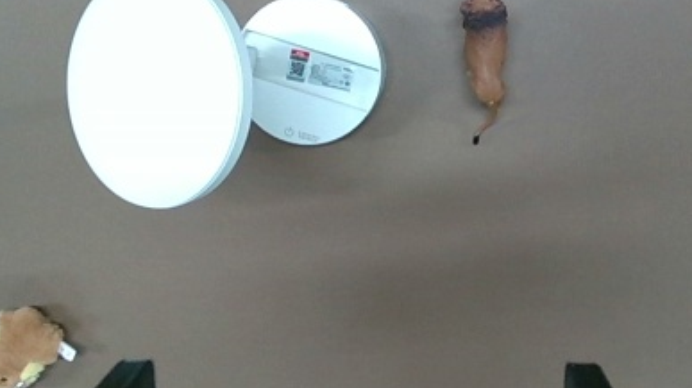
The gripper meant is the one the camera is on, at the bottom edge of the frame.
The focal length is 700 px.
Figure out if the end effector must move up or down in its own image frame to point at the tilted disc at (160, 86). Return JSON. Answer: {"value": "up"}
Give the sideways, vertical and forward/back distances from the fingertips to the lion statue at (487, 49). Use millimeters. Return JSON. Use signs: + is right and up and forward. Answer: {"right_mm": 69, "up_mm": 81, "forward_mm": 351}
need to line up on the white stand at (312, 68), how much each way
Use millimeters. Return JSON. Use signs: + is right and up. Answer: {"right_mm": -64, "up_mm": 66}
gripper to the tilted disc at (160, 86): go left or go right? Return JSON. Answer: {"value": "left"}
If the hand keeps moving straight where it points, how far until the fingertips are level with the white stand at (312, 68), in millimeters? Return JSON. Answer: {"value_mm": 387}
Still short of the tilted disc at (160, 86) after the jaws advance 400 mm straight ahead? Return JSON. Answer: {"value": false}
